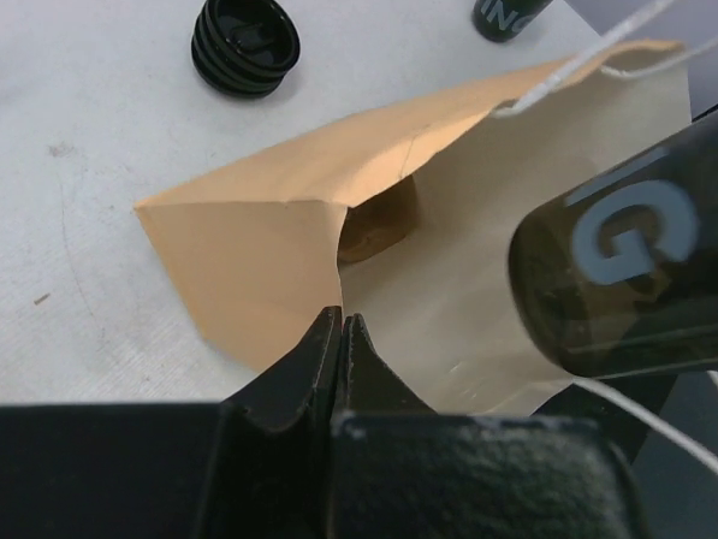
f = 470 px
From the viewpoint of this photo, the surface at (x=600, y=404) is 48.3 centimeters away.
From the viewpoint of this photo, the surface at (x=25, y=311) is 36.0 centimeters away.
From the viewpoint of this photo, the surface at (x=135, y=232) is 39.8 centimeters away.
